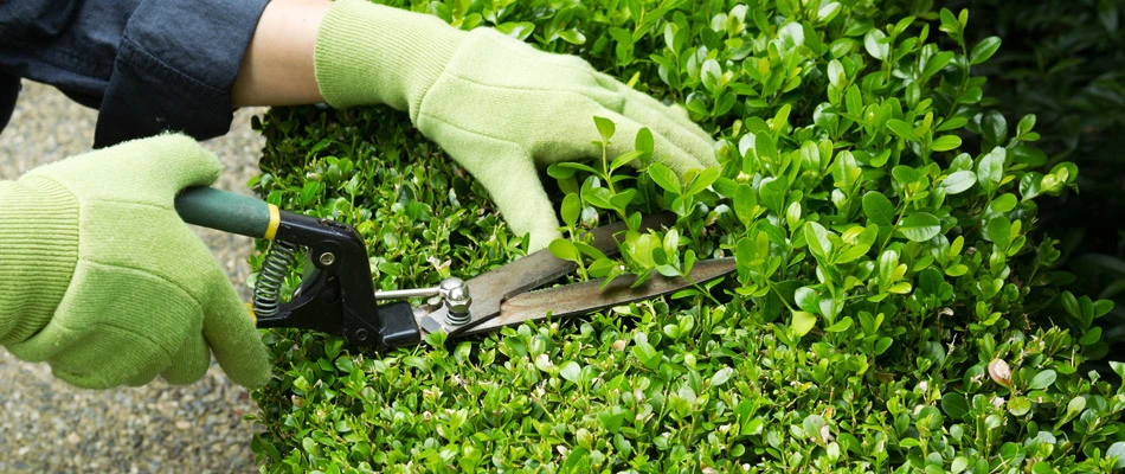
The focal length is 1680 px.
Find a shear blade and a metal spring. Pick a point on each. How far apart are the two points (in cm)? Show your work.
Shear blade: pixel (596, 295), depth: about 95.2 cm
Metal spring: pixel (272, 279), depth: about 93.8 cm
Offset in the image plane: about 18.1 cm
Depth offset = 95.2 - 93.8 = 1.4 cm
Straight-line distance = sqrt(offset in the image plane^2 + depth offset^2) = sqrt(18.1^2 + 1.4^2) = 18.2 cm
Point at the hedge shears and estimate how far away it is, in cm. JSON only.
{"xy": [445, 301], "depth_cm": 94.8}
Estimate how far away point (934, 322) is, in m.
0.94
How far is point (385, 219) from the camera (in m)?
1.01
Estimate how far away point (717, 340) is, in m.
0.94
